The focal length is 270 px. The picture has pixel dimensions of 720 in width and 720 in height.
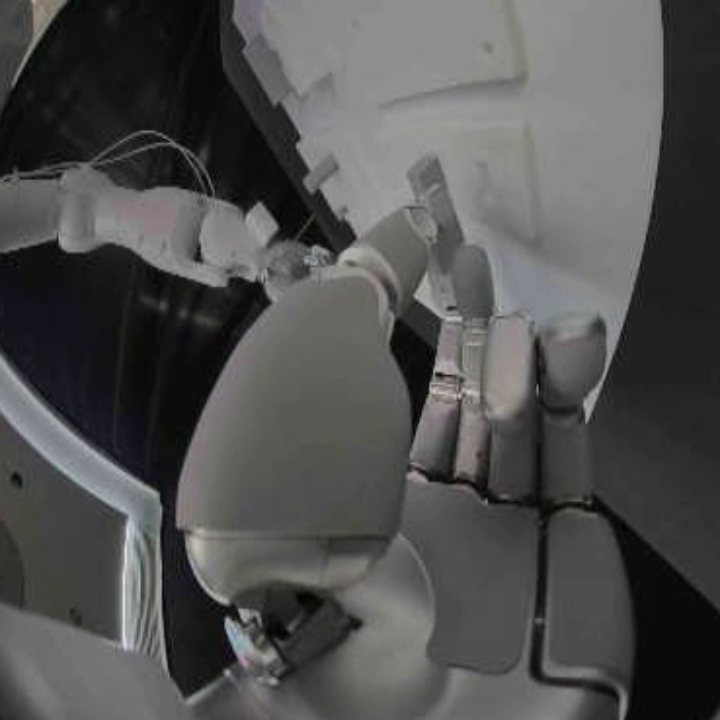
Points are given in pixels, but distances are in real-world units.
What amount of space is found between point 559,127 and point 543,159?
15mm

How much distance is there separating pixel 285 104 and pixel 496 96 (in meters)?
0.291

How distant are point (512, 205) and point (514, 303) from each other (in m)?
0.068

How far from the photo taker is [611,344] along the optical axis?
97 millimetres

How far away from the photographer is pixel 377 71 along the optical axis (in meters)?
0.114

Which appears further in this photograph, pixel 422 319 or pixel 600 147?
pixel 422 319

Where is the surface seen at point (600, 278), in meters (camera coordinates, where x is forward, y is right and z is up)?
(0.086, 0.108, 0.028)

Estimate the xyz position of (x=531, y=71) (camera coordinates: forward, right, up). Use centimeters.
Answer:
(5.8, 5.8, 8.2)

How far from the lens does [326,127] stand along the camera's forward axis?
0.219m

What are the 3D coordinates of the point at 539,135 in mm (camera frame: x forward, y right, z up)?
(73, 69, 70)

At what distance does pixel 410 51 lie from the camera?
0.088 metres

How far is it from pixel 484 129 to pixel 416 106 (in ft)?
0.158

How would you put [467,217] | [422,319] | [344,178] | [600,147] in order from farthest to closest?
[422,319] > [344,178] > [467,217] > [600,147]

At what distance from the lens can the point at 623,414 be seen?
4.74 inches

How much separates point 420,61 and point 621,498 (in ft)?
1.053

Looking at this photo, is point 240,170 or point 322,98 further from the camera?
point 240,170

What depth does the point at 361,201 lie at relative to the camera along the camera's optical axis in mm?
263

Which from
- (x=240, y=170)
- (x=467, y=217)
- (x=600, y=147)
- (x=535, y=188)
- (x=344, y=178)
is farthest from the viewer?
(x=240, y=170)

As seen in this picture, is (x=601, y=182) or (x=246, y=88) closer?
(x=601, y=182)

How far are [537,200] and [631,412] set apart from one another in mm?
130

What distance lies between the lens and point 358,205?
0.910 ft

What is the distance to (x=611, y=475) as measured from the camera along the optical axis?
0.164 meters

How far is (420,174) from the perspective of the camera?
125mm
